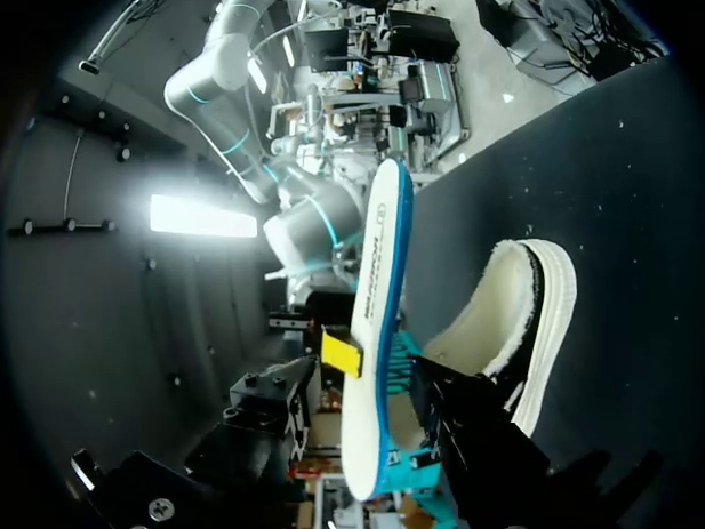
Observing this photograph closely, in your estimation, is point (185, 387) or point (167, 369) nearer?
point (167, 369)

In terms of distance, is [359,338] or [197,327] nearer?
[359,338]

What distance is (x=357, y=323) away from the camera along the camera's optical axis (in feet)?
0.551

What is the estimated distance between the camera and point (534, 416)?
0.489ft

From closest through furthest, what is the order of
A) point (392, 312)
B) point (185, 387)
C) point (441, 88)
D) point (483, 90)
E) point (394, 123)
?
point (392, 312) → point (483, 90) → point (441, 88) → point (394, 123) → point (185, 387)

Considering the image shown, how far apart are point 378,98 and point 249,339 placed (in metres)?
4.588

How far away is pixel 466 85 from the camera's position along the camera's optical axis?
50.08 inches

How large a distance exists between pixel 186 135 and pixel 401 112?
8.389 ft

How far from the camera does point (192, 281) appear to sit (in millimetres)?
2812

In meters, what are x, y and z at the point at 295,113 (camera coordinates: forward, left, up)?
(1.794, 0.517, 1.332)

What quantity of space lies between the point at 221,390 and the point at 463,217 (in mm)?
4243

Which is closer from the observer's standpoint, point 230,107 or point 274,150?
point 230,107

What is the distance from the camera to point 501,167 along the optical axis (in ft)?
0.718

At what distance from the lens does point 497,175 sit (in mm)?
228

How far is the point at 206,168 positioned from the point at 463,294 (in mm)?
3571

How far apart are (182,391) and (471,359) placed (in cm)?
350.7

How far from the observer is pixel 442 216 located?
0.416m

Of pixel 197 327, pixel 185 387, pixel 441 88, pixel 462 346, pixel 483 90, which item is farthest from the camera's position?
pixel 197 327

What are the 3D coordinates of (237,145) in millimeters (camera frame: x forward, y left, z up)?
(506, 293, 300)

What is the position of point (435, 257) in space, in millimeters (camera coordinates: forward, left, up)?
(466, -167, 15)

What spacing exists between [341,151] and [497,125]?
8.698 ft

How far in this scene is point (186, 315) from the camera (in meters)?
2.643

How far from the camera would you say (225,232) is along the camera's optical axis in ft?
8.426
